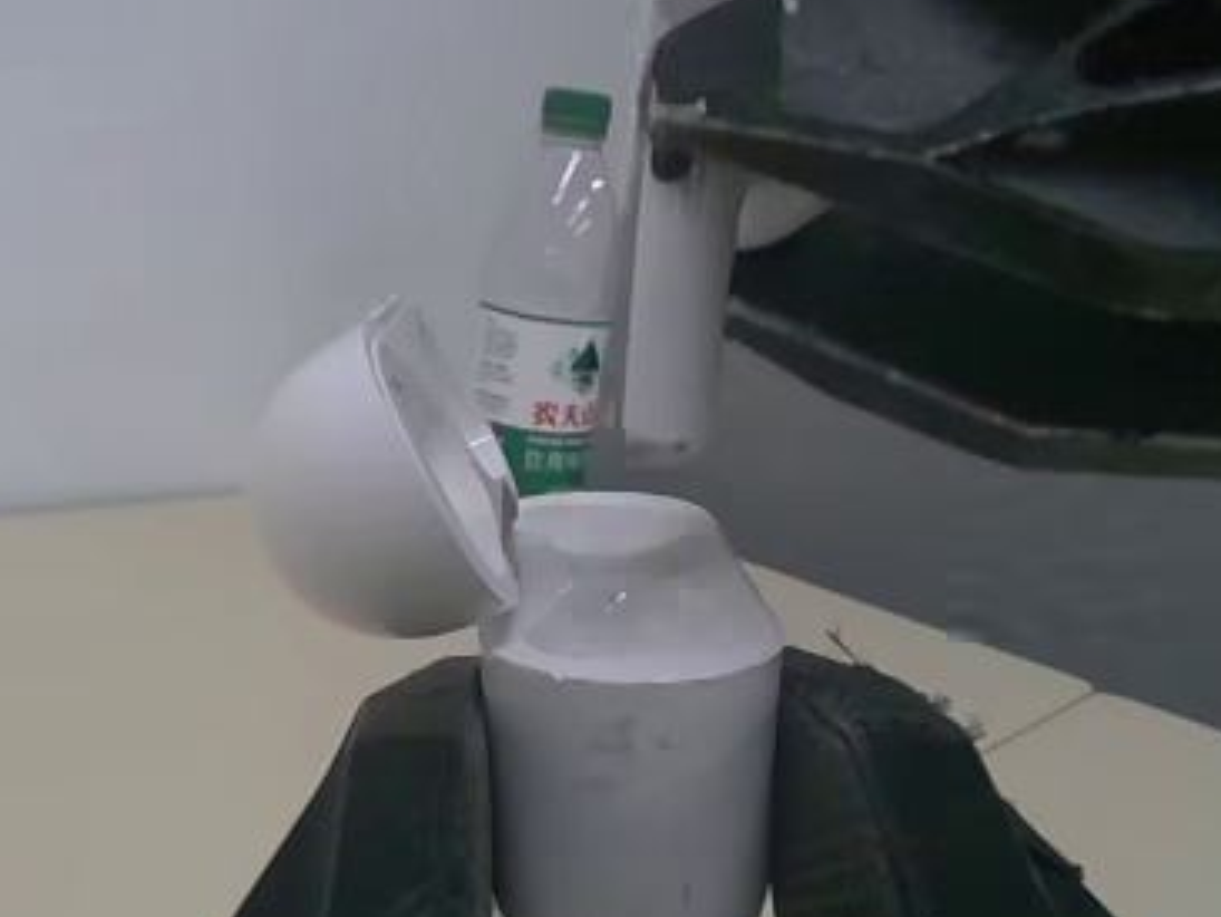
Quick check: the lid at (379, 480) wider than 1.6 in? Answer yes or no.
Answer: No.
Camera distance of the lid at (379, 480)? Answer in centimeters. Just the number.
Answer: 8.4
